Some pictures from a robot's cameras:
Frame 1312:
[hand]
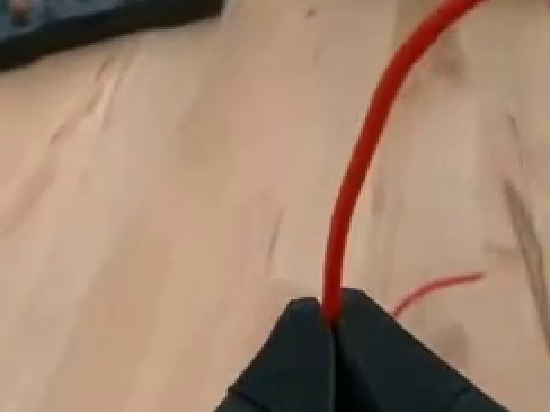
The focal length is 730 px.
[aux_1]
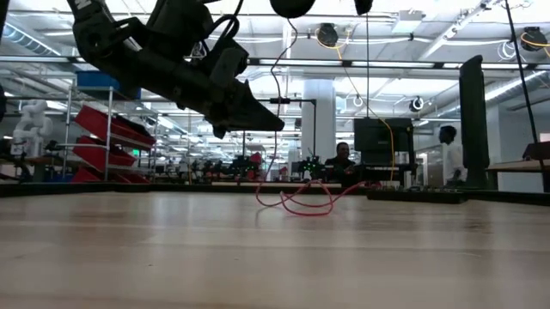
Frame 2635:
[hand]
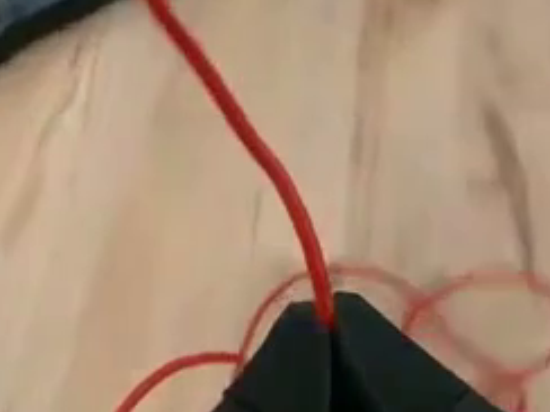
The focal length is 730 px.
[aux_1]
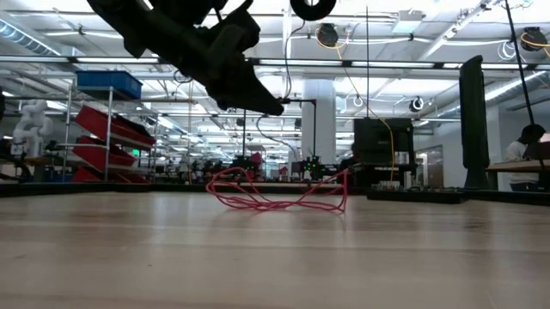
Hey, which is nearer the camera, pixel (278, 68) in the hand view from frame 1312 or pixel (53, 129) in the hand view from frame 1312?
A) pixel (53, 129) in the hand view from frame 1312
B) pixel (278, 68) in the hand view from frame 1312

A)

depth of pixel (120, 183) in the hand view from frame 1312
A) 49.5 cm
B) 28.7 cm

B)

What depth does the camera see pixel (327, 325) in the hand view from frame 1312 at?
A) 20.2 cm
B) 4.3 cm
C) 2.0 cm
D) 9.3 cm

D)

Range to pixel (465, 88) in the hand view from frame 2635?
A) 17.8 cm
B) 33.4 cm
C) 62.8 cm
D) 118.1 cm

B)

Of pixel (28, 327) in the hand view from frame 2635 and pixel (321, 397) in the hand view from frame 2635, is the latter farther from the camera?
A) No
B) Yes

A)

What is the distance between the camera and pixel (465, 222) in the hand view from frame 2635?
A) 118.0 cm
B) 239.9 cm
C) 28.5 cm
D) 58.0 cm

C)

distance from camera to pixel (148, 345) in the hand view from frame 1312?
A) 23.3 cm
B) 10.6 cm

A)

